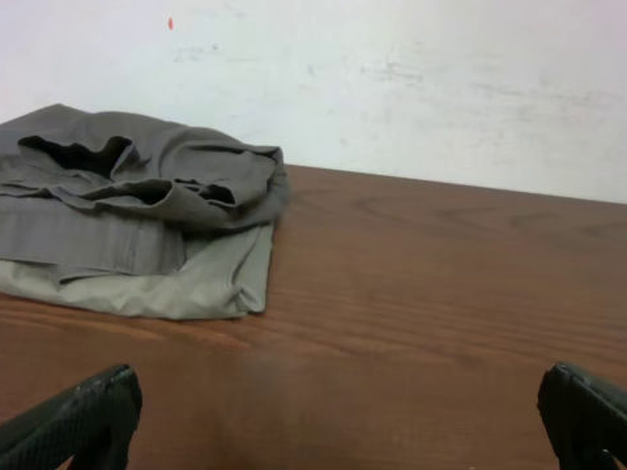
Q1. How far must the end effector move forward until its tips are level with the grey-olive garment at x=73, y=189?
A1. 23.4 centimetres

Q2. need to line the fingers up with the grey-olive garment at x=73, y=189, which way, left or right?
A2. Left

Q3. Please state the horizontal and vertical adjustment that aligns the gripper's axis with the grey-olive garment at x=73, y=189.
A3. 20.7 centimetres to the left, 3.9 centimetres down

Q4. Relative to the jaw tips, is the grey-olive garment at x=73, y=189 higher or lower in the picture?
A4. Higher

